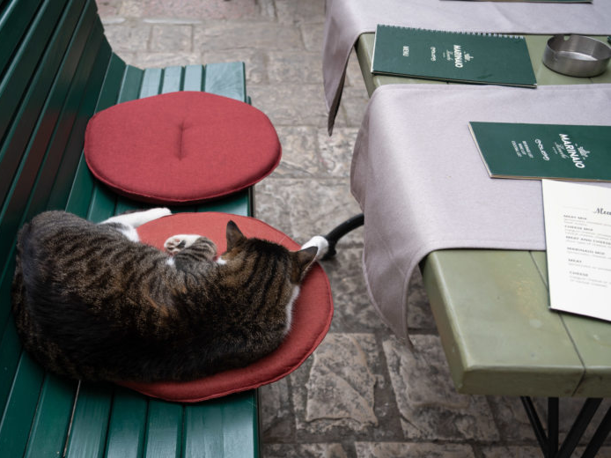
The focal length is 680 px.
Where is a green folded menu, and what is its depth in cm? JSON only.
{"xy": [452, 56], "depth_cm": 119.8}
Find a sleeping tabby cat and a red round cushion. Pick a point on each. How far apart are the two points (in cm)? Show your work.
Sleeping tabby cat: pixel (149, 298), depth ≈ 105.6 cm
Red round cushion: pixel (303, 310), depth ≈ 115.9 cm
Gap in the image plane ≈ 25.5 cm
Depth gap = 115.9 - 105.6 = 10.3 cm
Straight-line distance = sqrt(gap in the image plane^2 + depth gap^2) = sqrt(25.5^2 + 10.3^2) = 27.5 cm
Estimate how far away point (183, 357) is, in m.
1.02
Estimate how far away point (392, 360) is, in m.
1.53
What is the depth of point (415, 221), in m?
0.93
